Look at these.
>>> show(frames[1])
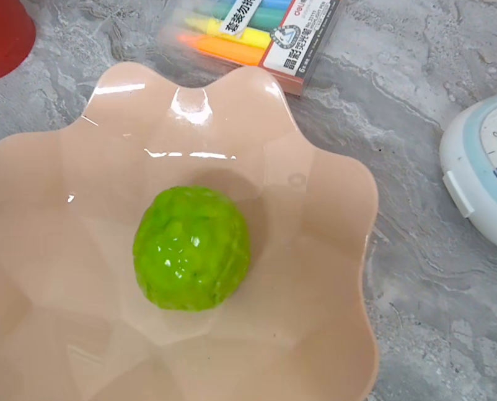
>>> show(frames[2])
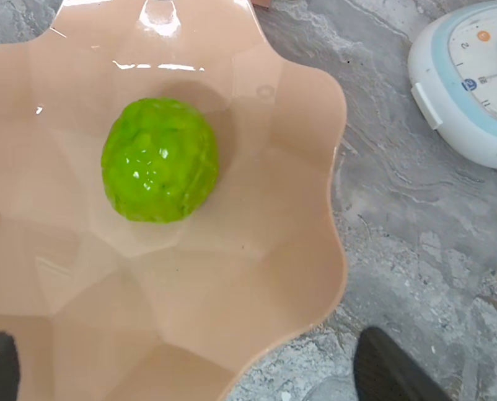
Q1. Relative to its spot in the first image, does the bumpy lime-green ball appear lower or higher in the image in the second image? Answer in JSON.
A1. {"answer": "higher"}

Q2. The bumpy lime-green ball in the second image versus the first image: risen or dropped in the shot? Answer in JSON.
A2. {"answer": "risen"}

